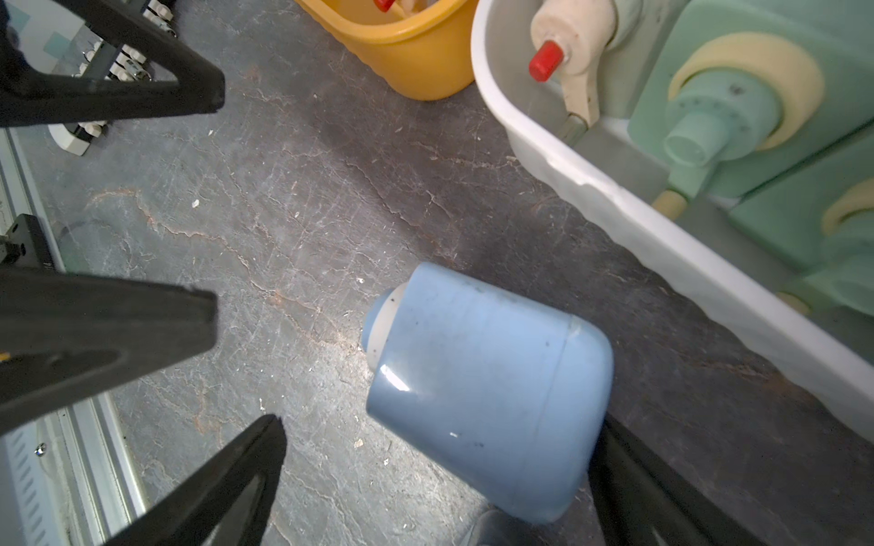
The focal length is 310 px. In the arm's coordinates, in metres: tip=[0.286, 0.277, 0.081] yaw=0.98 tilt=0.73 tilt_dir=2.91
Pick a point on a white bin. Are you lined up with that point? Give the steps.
White bin: at (602, 177)
Spot straight below the gripper: (432, 438)
Error right in the image ≈ 0.055 m
Error up in the image ≈ 0.076 m
Image right, in the arm's axes = (cos(yaw), sin(yaw)) = (cos(0.98), sin(0.98)) = (0.557, 0.830)
Image up, in the arm's axes = (-sin(yaw), cos(yaw)) = (-0.830, 0.557)
Move = error right * image right + error up * image up = 0.055 * (0.557, 0.830) + 0.076 * (-0.830, 0.557) = (-0.032, 0.088) m
Goal = tip + move = (0.286, 0.277) + (-0.032, 0.088) = (0.254, 0.365) m
Length of the move = sqrt((-0.032)^2 + 0.088^2) = 0.094 m
Lined up (within 0.02 m)? 0.094 >= 0.02, so no
